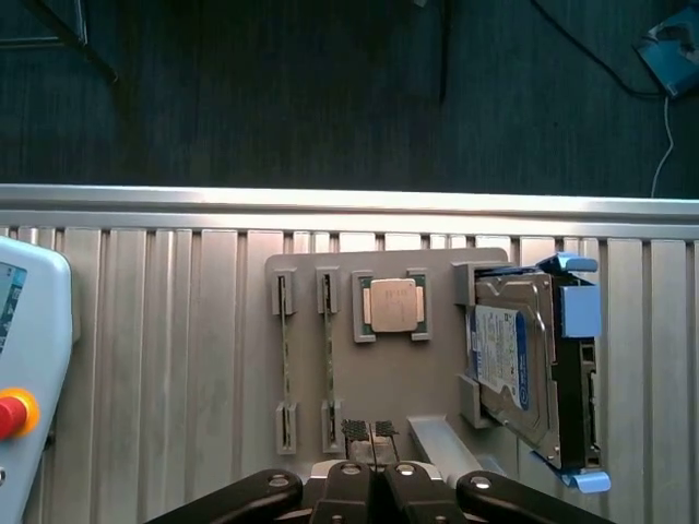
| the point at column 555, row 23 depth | 1299 millimeters |
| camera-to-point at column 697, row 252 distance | 385 millimeters |
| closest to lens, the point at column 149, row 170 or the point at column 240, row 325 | the point at column 240, row 325 |
